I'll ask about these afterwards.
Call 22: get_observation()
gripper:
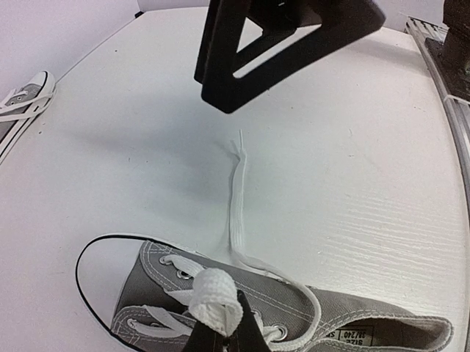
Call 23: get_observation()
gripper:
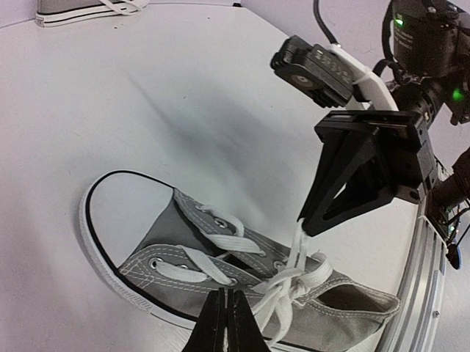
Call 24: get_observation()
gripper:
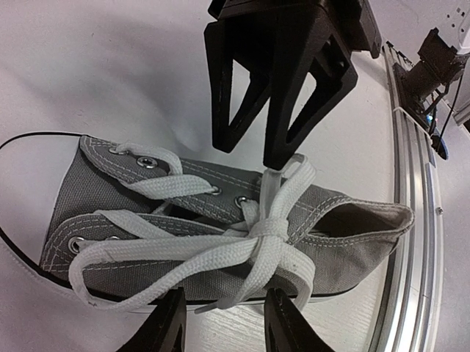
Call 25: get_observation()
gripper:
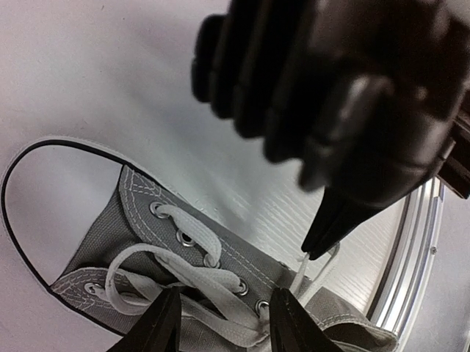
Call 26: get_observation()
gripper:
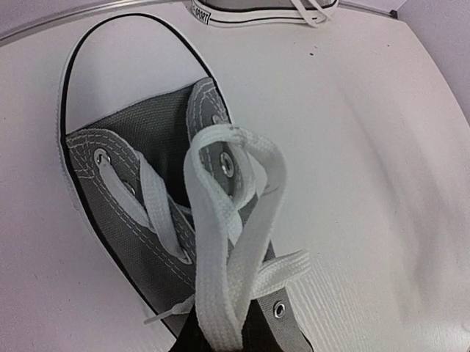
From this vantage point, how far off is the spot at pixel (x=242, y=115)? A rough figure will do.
roughly 22 centimetres

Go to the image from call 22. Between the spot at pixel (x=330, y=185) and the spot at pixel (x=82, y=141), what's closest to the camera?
the spot at pixel (x=330, y=185)

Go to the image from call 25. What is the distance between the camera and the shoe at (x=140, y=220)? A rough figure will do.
roughly 10 centimetres

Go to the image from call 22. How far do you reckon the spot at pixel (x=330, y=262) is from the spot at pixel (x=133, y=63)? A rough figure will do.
roughly 43 centimetres

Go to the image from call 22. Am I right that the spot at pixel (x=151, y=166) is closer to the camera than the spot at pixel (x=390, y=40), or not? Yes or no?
yes

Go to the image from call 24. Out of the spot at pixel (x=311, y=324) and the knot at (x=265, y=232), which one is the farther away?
the spot at pixel (x=311, y=324)

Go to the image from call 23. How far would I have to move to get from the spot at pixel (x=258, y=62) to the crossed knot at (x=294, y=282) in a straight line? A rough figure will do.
roughly 41 centimetres

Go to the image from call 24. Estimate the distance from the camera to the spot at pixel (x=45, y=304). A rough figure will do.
roughly 10 centimetres

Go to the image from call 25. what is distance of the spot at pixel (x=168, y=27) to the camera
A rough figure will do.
roughly 18 centimetres

